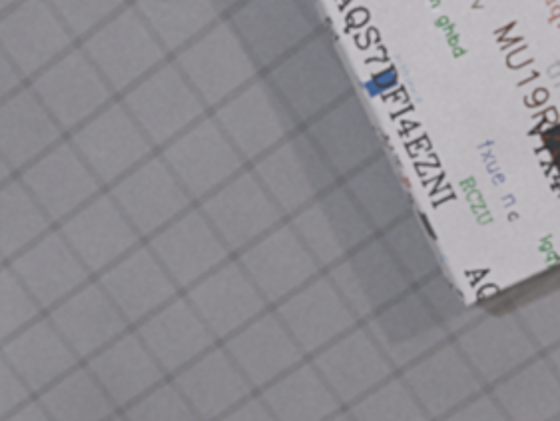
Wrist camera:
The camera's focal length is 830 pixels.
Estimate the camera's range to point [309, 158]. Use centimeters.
about 24.5 centimetres
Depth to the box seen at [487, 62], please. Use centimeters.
about 22.3 centimetres
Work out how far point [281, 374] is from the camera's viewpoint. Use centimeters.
about 25.4 centimetres
